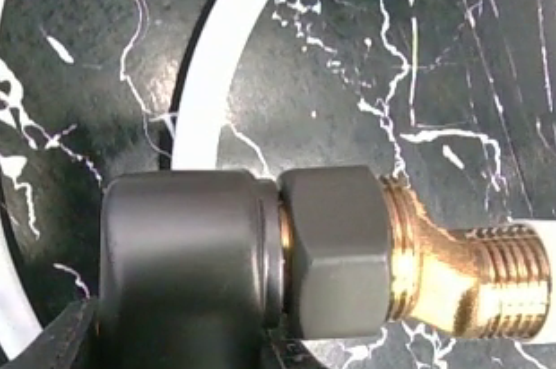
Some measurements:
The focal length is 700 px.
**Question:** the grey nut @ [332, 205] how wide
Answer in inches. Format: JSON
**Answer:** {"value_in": 0.6}

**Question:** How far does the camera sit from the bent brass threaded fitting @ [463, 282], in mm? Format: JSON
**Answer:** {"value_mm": 112}

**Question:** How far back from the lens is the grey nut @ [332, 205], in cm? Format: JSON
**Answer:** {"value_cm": 10.6}

